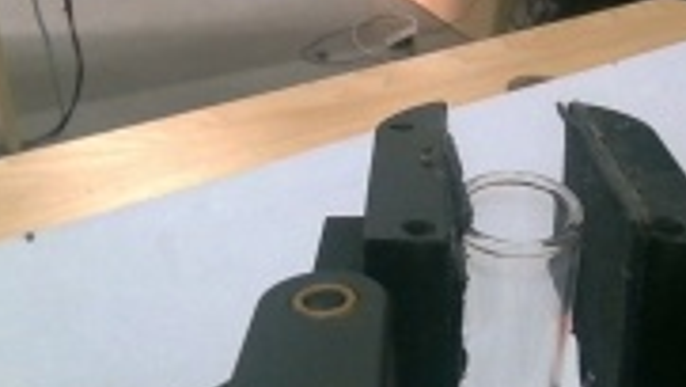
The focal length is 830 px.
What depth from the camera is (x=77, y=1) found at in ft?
7.43

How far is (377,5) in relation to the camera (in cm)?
231.9

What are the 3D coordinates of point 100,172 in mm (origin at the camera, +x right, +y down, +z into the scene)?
(-136, -12, 482)

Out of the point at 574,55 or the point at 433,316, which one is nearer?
the point at 433,316

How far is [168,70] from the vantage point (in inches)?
77.44

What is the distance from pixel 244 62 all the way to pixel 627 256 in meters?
1.97

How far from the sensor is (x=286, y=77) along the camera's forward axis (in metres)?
1.95

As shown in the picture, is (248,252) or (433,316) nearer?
(433,316)

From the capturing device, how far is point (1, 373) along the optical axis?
33.7cm

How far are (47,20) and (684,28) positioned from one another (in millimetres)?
1411

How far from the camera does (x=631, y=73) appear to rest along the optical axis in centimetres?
56.4

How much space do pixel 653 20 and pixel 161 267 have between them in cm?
49.9

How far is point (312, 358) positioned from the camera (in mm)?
68

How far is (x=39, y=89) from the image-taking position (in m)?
1.80

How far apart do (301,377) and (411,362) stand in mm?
22

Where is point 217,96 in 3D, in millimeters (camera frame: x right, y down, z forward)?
(-273, -218, 1873)

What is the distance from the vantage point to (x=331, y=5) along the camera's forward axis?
7.573ft

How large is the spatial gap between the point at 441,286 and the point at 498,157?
15.80 inches

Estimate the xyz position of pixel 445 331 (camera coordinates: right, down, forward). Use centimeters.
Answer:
(1.1, 1.4, 8.4)

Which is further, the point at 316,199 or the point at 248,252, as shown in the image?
the point at 316,199

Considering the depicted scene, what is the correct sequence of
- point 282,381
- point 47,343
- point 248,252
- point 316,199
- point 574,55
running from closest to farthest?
point 282,381 → point 47,343 → point 248,252 → point 316,199 → point 574,55

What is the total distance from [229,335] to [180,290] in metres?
0.04

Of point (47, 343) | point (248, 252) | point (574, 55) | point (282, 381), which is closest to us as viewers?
point (282, 381)
